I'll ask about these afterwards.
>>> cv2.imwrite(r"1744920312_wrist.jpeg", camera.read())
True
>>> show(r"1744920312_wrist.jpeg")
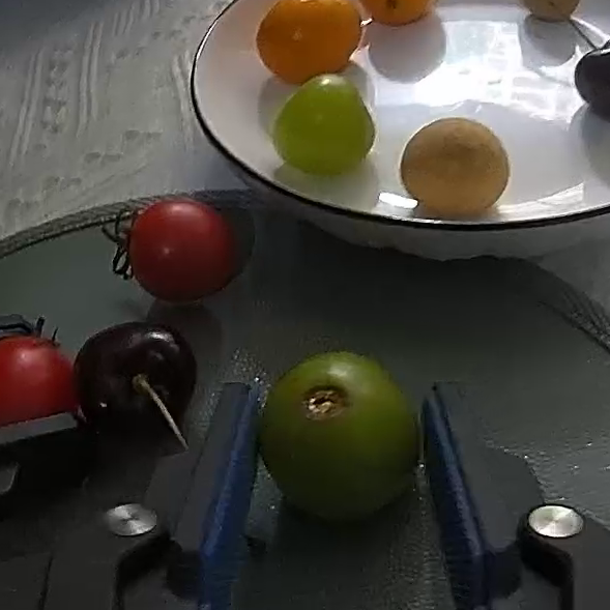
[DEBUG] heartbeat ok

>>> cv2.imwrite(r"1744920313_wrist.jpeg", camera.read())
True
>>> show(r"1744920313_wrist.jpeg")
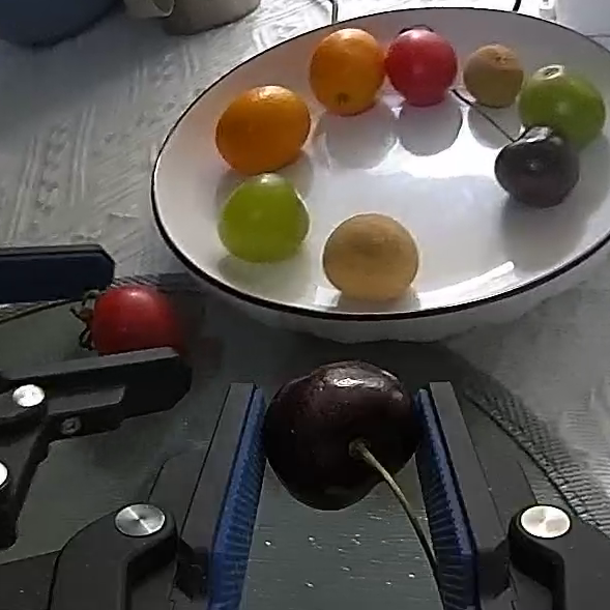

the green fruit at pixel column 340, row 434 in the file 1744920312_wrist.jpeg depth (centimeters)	10.8
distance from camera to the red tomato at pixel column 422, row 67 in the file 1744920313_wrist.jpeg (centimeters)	24.7
